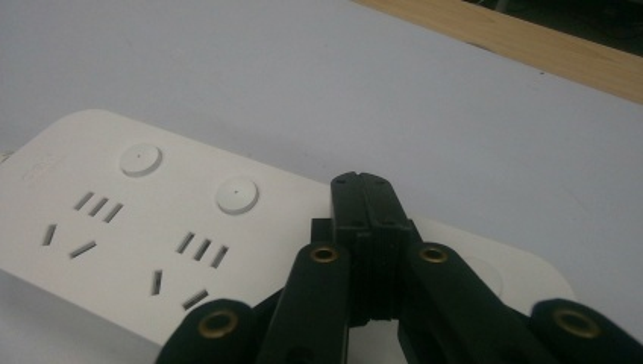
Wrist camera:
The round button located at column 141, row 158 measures 0.6 inches across.
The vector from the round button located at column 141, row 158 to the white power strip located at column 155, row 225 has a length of 1.2 inches.
